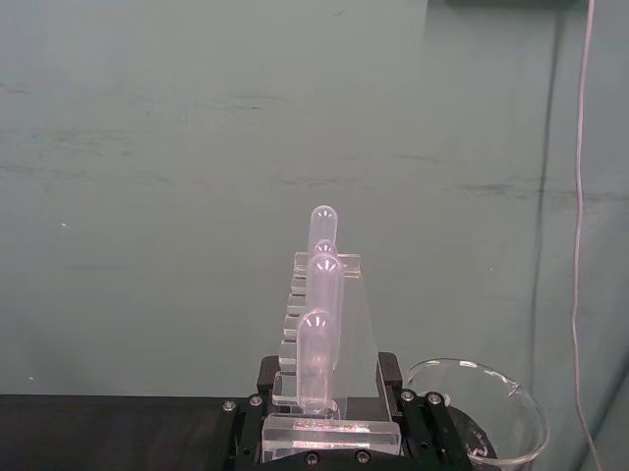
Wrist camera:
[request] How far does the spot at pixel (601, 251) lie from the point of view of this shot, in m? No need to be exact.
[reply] Roughly 0.77 metres from the viewpoint.
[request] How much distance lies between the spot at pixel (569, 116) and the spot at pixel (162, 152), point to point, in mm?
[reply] Around 712 millimetres, point to point.
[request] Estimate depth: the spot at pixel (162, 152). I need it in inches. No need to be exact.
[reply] Roughly 26 inches.
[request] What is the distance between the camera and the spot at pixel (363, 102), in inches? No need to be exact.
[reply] It's about 25 inches away.
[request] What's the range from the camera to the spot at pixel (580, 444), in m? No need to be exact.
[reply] Around 1.00 metres.
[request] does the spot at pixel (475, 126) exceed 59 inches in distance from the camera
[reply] no
